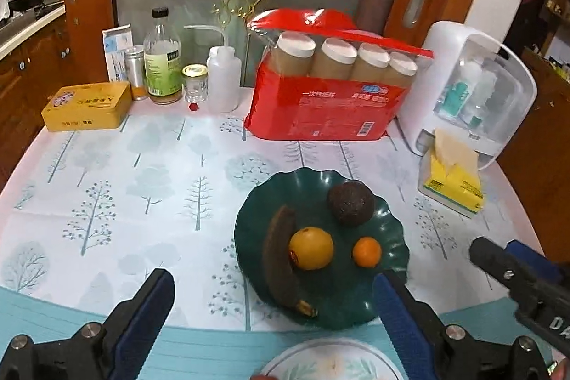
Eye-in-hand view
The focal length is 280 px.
Of the small orange at (367, 250) and the avocado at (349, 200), the more compact one in real life is the small orange.
Moving the yellow tissue box at (94, 104) over to the small orange at (367, 250) requires a horizontal shift in the frame to the right.
Measured against the yellow tissue box at (94, 104), the dark green plate at (339, 289) falls to the right in the image.
To get the small orange at (367, 250) to the position of the avocado at (349, 200), move it in camera terms 2 centimetres to the left, 6 centimetres up and 3 centimetres forward.
the on-screen vertical direction for getting the small orange at (367, 250) to the yellow tissue box at (94, 104) is up
In image terms, the vertical direction the yellow tissue box at (94, 104) must move to reach the dark green plate at (339, 289) is down.
